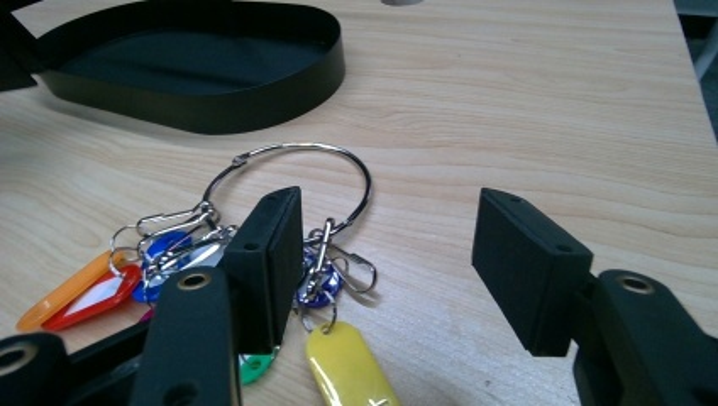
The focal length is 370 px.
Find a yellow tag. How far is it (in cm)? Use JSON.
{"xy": [353, 383], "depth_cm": 12.3}
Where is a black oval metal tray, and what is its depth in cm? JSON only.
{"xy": [215, 68], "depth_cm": 31.8}
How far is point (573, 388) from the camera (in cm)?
12.1
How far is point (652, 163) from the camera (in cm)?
19.1
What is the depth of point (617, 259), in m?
0.153
